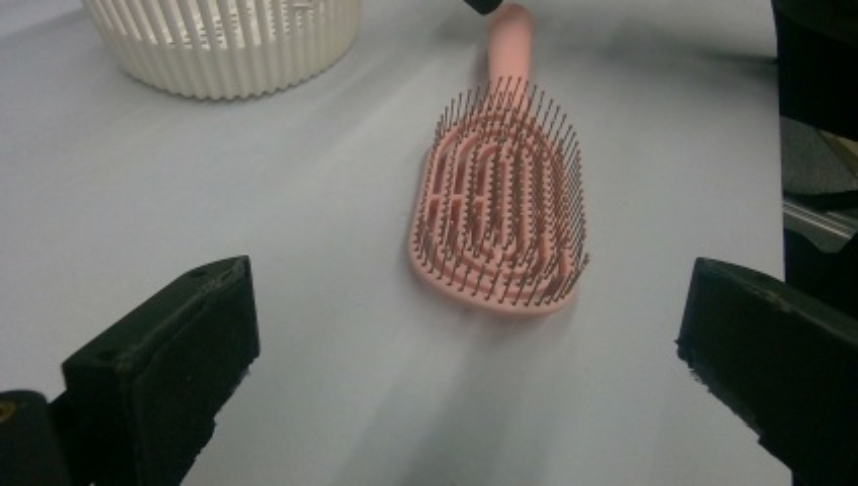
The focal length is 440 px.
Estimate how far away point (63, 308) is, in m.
0.157
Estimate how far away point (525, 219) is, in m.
0.194
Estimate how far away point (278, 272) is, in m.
0.177
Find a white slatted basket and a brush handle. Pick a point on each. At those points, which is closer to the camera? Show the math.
White slatted basket: at (215, 49), depth ≈ 20.7 cm
Brush handle: at (510, 23), depth ≈ 27.3 cm
Compare the depths: 20.7 < 27.3
Closer: white slatted basket
